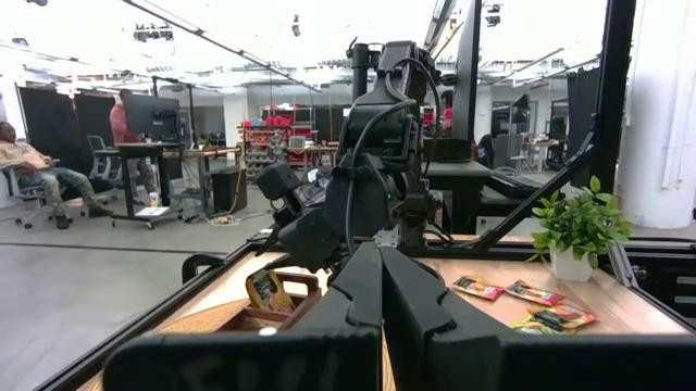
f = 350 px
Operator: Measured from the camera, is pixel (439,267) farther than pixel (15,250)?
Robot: No
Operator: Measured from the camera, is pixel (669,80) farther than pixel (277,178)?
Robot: Yes
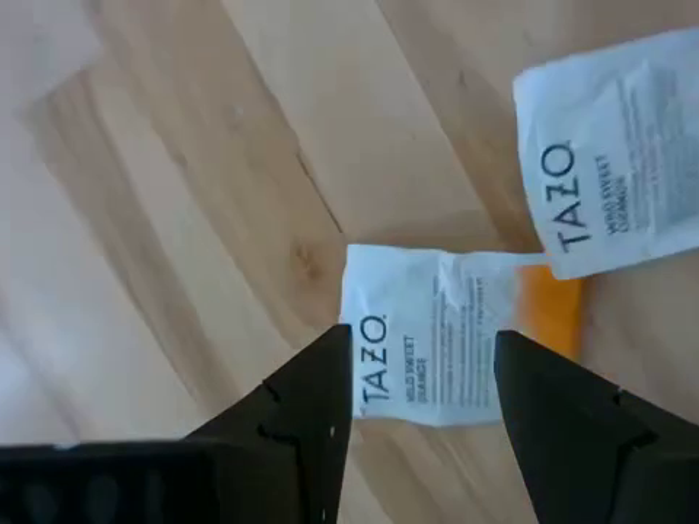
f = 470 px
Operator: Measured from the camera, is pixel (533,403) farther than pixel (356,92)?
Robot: No
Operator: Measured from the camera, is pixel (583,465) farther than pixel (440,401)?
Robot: No
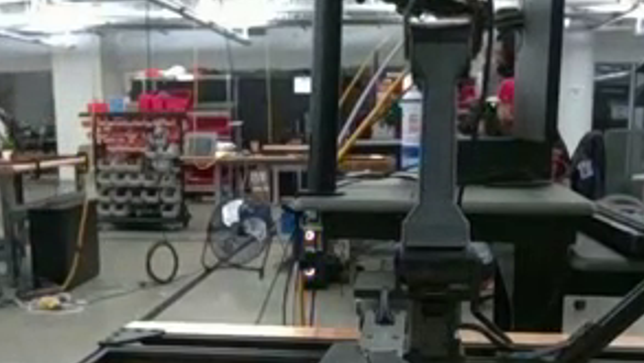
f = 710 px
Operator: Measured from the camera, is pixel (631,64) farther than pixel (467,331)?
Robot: Yes
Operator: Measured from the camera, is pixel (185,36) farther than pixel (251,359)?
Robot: Yes
